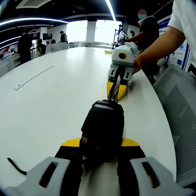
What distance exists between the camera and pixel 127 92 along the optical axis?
0.286 meters

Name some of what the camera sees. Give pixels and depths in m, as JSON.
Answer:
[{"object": "case", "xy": [103, 127], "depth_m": 0.083}]

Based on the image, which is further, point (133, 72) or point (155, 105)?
point (133, 72)

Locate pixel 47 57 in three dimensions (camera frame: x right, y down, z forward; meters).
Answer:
(-0.568, -0.447, 0.754)

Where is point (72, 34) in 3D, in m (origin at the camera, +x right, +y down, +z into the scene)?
(-1.866, -4.453, 4.608)

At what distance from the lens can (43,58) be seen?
691mm

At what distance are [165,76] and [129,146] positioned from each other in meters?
0.370

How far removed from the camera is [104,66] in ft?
1.628

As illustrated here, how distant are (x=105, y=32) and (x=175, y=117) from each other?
585.8cm

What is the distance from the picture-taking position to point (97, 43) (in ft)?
15.114

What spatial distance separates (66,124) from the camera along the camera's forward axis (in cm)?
16.9

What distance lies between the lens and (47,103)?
0.213m

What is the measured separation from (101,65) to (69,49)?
1162 mm

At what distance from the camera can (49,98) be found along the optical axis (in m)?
0.229

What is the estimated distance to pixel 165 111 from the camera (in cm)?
23.7

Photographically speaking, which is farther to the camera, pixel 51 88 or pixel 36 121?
pixel 51 88

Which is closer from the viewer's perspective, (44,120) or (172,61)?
(44,120)

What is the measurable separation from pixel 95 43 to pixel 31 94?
5565 millimetres
